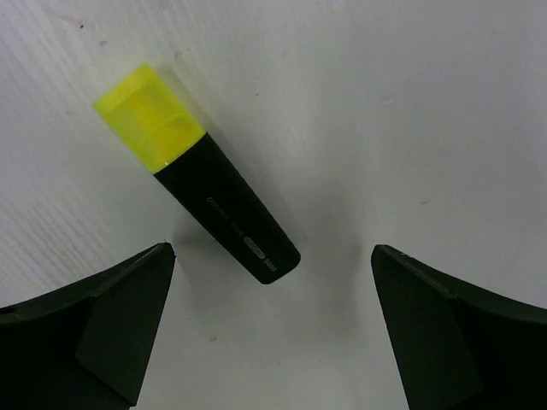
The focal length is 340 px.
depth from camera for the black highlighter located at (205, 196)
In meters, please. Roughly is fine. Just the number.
0.13
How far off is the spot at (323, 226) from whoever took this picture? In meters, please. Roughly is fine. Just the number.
0.16
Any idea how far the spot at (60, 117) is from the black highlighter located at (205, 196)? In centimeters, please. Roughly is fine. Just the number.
7
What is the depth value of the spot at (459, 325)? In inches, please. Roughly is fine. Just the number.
3
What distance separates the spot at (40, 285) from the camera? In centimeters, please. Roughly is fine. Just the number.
16
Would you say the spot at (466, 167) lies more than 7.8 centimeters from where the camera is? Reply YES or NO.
YES
